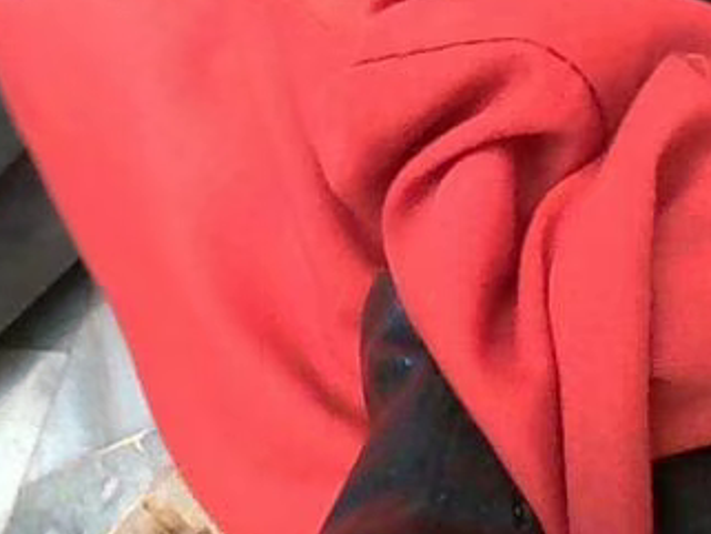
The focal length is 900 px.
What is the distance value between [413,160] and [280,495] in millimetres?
63

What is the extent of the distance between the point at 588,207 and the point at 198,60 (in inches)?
3.46

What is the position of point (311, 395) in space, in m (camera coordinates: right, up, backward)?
(-0.006, -0.017, -0.117)

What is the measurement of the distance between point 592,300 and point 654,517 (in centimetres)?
1.5

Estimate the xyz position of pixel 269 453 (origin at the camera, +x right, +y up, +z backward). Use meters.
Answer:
(-0.012, -0.025, -0.122)

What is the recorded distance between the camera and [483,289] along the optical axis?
0.214 feet

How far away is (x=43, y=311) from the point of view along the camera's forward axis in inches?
39.33

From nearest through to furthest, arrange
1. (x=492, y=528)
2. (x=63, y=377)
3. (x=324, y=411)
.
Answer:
(x=492, y=528) → (x=324, y=411) → (x=63, y=377)

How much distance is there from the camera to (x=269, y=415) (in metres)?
0.12

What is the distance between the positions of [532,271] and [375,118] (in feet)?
0.07

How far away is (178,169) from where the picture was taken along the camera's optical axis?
0.443 ft

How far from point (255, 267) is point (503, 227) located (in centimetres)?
6.0

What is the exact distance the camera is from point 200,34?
13.8cm

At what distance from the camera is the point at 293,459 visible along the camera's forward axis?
11.8 centimetres

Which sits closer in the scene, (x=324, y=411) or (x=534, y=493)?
(x=534, y=493)

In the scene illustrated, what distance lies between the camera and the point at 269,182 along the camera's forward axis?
12.3 cm

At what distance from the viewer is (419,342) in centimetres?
7.2

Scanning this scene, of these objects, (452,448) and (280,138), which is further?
(280,138)

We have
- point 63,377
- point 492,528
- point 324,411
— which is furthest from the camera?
point 63,377

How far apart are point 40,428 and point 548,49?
3.043 ft

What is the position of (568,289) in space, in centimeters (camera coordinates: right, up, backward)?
(1.5, -0.2, -6.2)

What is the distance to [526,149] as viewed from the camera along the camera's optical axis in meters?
0.07
